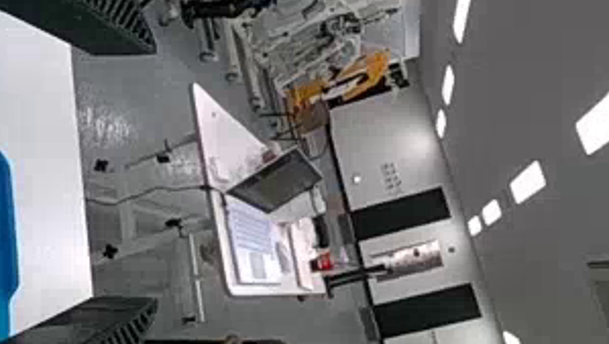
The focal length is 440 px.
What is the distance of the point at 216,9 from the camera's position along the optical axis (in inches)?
131.13

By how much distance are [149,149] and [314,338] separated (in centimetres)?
319.1

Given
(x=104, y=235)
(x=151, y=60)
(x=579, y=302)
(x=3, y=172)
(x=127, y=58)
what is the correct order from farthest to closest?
(x=579, y=302), (x=151, y=60), (x=127, y=58), (x=104, y=235), (x=3, y=172)

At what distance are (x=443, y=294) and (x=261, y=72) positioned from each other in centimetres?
621.9

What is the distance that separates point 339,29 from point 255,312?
2850 mm

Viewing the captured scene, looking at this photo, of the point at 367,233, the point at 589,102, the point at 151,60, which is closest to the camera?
the point at 151,60

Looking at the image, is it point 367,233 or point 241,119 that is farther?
point 367,233

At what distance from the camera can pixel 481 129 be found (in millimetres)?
6283

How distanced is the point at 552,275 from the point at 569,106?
2346 mm

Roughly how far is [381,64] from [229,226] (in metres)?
5.469

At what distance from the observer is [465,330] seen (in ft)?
29.098

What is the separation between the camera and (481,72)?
557.4 centimetres

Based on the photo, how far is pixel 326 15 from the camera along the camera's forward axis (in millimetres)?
4986

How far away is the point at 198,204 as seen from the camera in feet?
8.942

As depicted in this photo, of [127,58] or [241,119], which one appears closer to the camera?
[127,58]

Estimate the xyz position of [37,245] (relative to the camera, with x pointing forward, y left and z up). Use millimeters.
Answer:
(472, 282, -78)

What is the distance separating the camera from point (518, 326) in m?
7.303

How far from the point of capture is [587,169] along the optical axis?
138.23 inches

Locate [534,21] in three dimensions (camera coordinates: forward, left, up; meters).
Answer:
(3.722, -1.975, 1.295)

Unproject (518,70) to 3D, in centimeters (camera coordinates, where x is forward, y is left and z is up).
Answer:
(441.1, -216.9, 103.4)

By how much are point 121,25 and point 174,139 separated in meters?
2.625

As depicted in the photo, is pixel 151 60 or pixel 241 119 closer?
pixel 151 60

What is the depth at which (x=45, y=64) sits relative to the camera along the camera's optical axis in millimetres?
564
